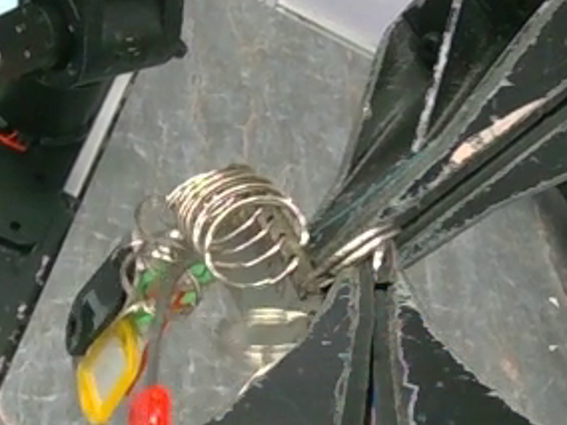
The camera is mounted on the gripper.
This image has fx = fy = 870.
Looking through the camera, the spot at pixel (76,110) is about 53.8 centimeters away.
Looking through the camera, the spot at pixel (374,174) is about 18.5 centimeters away.
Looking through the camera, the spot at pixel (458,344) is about 63.4 centimeters away.
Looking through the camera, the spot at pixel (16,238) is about 51.6 centimeters away.
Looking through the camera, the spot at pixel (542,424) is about 62.5 centimeters away.
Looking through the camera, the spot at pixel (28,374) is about 48.6 centimeters away.
